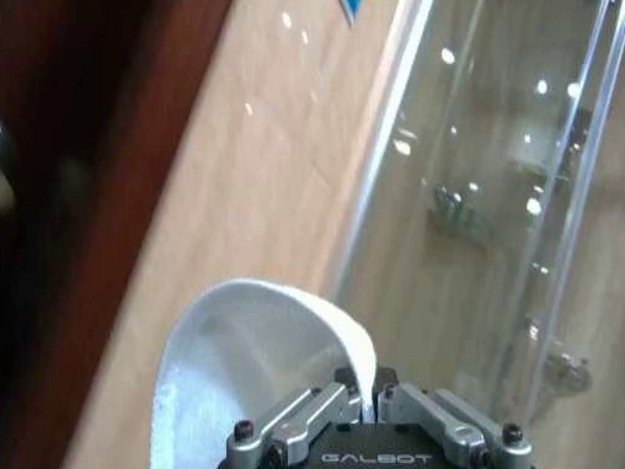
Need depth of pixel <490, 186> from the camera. 31.6 in
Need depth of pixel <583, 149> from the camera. 29.4 in
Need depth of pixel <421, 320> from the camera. 31.3 in
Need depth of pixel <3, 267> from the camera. 16.7 in
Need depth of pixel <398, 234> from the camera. 33.9 in
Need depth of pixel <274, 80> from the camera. 23.5 in
